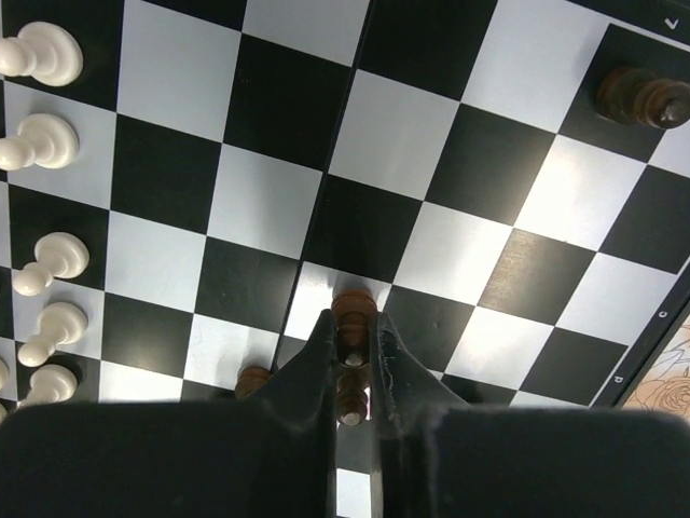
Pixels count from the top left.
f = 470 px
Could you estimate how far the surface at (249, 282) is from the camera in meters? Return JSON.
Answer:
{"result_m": 0.16}
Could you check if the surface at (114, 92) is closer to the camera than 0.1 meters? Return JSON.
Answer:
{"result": false}
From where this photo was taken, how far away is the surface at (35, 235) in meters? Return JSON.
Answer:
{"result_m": 0.16}
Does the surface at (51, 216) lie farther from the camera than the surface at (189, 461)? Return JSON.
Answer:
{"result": true}
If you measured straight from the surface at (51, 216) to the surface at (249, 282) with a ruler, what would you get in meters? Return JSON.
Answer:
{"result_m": 0.07}
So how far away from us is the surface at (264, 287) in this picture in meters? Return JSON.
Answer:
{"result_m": 0.16}
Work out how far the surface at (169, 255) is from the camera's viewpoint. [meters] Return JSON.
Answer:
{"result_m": 0.16}
